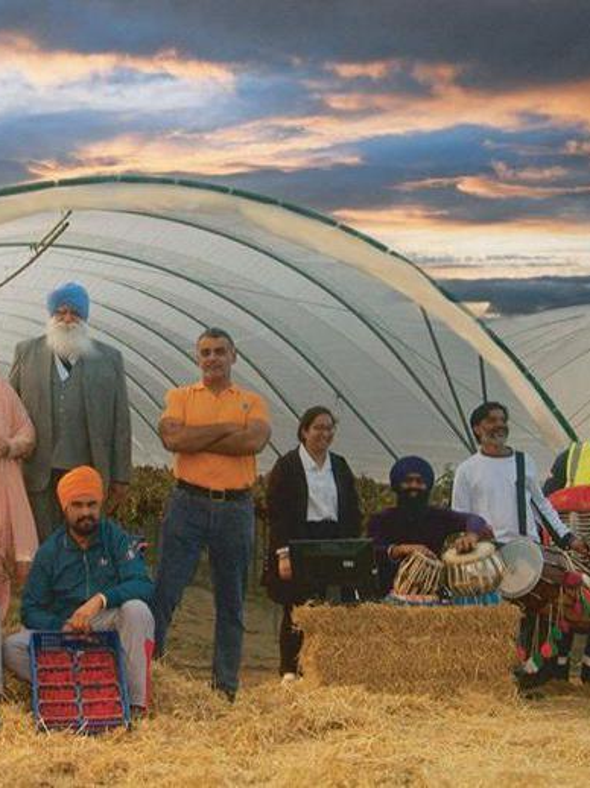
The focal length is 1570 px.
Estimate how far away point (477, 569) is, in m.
6.648
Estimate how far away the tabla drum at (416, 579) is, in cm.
671.5
